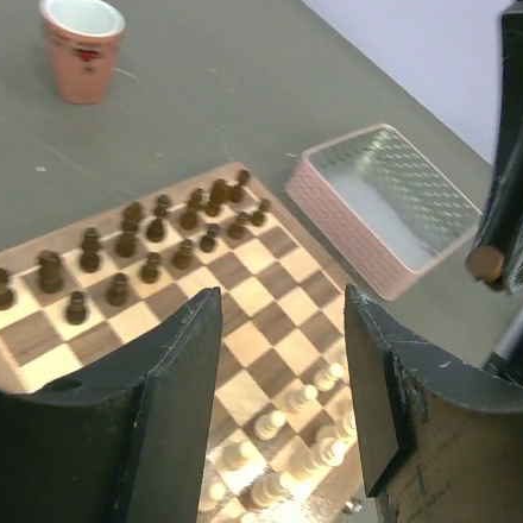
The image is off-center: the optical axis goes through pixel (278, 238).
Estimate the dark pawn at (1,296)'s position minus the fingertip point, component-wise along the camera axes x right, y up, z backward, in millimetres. -181, -19, -150
